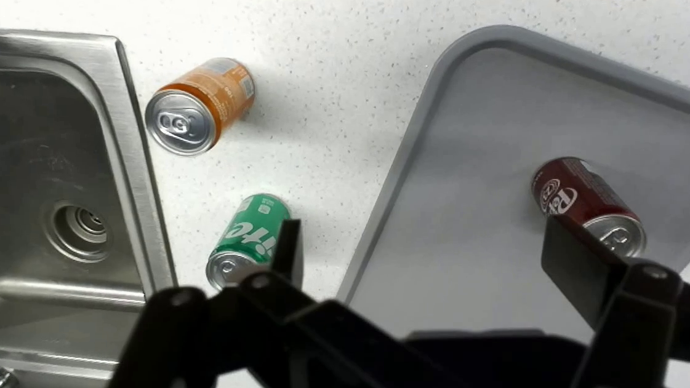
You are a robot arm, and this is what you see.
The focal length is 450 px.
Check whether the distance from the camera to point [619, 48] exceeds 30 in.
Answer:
nope
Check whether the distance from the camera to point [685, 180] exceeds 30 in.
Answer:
nope
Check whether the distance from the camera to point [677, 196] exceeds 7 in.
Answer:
yep
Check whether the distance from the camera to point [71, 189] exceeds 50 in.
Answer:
nope
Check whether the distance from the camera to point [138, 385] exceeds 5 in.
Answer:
nope
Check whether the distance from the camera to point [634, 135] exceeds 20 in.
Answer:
nope
